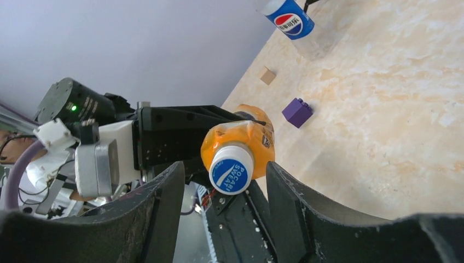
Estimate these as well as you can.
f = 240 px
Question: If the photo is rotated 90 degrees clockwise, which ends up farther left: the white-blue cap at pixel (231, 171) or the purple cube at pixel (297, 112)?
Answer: The white-blue cap.

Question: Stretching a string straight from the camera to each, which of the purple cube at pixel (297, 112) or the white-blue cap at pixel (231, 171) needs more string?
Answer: The purple cube.

